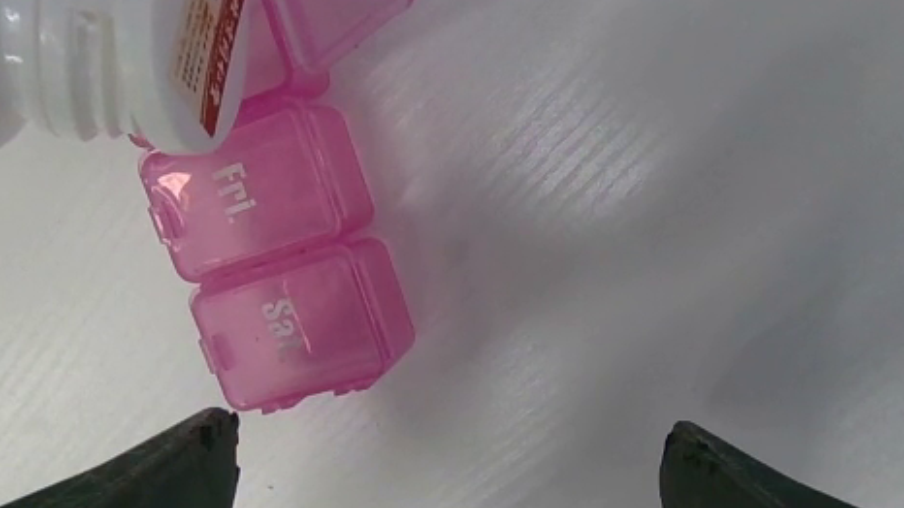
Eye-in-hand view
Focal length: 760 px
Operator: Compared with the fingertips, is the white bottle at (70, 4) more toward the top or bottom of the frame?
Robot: top
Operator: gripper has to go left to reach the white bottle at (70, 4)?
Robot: yes
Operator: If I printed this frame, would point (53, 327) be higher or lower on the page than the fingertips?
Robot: higher
